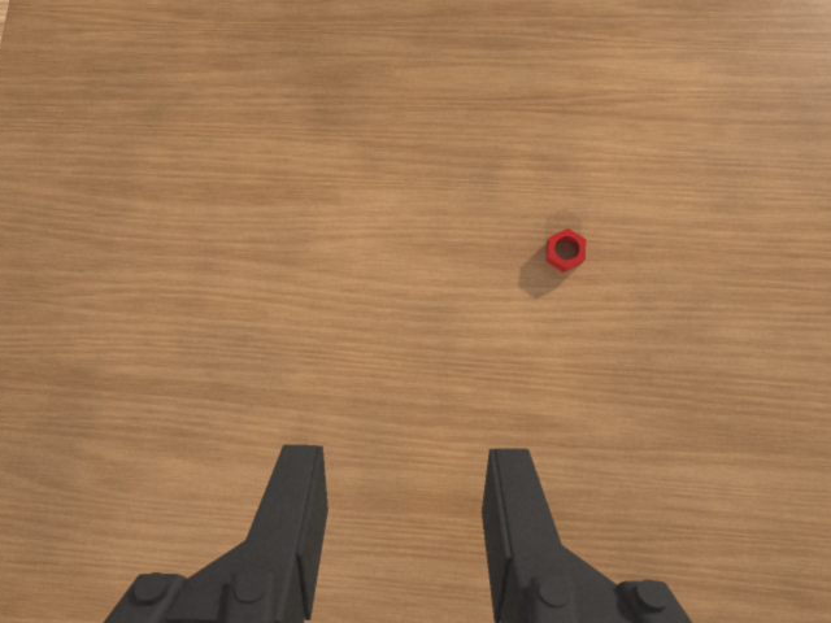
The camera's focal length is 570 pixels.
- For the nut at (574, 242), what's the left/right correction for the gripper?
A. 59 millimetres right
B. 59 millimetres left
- A
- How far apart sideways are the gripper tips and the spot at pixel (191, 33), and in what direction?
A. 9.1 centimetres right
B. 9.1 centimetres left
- B
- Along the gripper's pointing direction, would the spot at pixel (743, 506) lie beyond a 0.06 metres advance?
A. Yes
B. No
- B
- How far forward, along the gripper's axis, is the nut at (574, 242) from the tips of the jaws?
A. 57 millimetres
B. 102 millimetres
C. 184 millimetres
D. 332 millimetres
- B
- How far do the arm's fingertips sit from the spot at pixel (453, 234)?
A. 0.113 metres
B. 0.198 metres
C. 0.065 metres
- A
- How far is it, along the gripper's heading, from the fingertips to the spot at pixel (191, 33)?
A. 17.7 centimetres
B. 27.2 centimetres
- A
